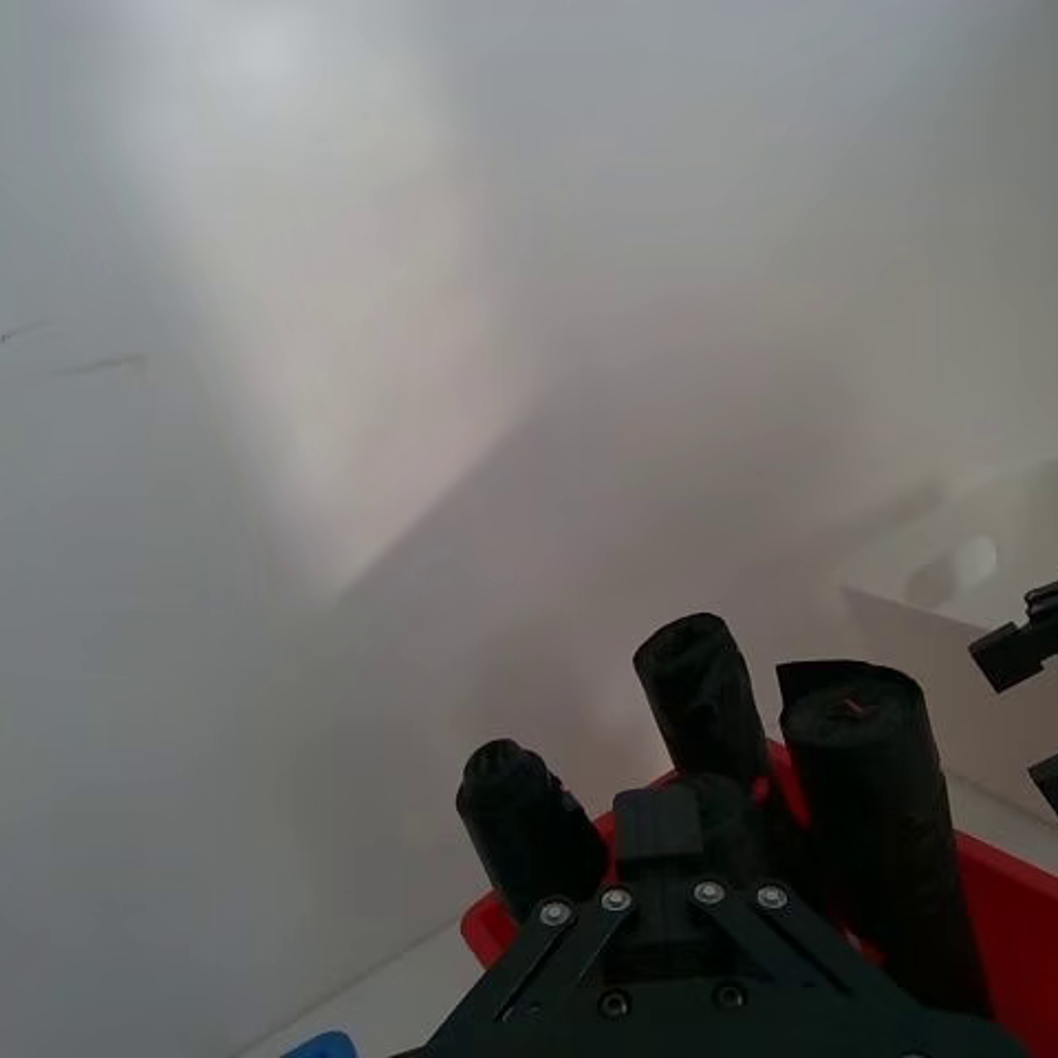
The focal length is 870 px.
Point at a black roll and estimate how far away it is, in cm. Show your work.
Location: (534, 836)
Endpoints: (476, 851), (576, 801)
Apparent size = √((576 − 476)² + (851 − 801)²) = 112 px
Real size ≈ 4.2 cm
Depth = focal length × real size ÷ apparent size = 870 × 4.2 ÷ 112 = 32.6 cm
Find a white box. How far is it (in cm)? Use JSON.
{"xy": [940, 583], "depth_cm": 55.4}
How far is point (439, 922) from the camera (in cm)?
49.1
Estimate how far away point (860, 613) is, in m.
0.49
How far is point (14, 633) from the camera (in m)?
0.39
